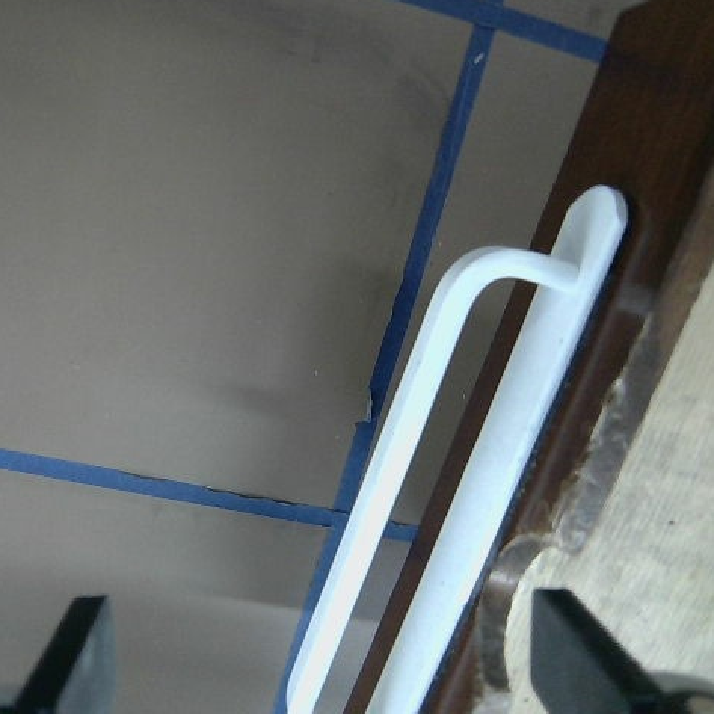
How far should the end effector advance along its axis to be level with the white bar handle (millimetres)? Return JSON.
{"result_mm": 25}
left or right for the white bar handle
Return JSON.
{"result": "right"}
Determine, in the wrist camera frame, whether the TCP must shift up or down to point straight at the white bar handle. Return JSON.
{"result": "up"}
